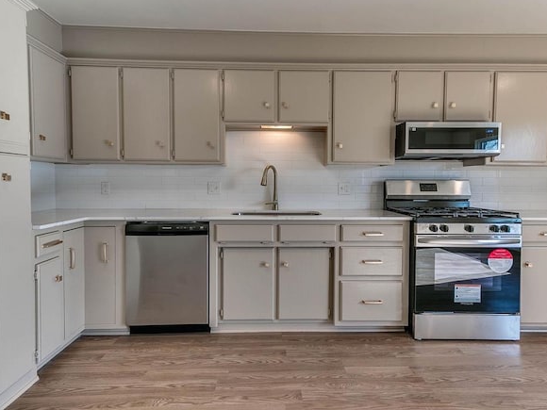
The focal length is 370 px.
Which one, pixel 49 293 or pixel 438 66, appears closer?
pixel 49 293

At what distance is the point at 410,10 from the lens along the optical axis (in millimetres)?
2683

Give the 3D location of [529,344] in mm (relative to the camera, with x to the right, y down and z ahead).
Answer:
(1880, 1024, 2684)

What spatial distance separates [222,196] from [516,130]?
258 cm

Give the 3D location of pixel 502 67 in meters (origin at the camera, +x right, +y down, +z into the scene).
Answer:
(1.89, -1.14, 2.99)

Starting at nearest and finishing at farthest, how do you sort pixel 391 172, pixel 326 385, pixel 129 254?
pixel 326 385 < pixel 129 254 < pixel 391 172

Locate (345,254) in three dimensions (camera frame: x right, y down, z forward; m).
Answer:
(0.55, 0.37, 2.80)

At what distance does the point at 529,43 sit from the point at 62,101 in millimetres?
3887

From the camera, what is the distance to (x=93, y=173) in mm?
3320

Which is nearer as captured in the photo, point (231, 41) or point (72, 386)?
point (72, 386)

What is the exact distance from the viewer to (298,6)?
8.66ft

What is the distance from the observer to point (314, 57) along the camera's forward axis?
10.2 ft

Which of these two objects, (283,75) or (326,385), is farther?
(283,75)

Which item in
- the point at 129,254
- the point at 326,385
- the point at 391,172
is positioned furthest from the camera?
the point at 391,172

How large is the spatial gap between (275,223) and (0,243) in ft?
5.44

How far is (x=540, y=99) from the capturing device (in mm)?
3003

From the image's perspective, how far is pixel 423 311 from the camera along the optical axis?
2742 millimetres

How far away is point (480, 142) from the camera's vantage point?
2916mm

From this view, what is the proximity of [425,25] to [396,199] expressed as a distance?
1448 millimetres

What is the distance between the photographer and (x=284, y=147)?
11.1ft

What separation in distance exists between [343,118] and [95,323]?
8.24ft

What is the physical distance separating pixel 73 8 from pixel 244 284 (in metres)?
2.41

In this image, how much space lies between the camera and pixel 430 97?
119 inches
